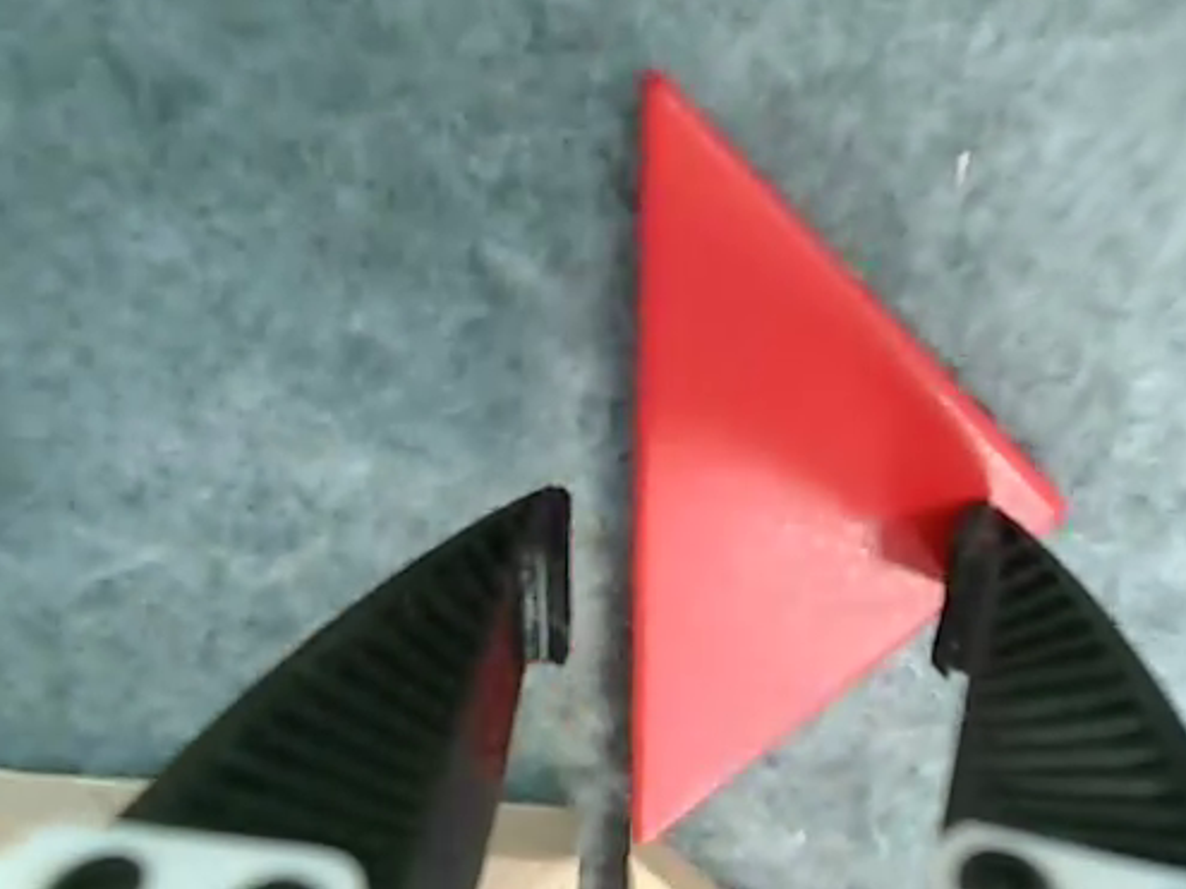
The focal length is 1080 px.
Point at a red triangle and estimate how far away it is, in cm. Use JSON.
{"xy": [808, 449], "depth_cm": 11.6}
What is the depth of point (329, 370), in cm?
12.4
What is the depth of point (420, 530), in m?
0.13
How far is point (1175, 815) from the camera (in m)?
0.08
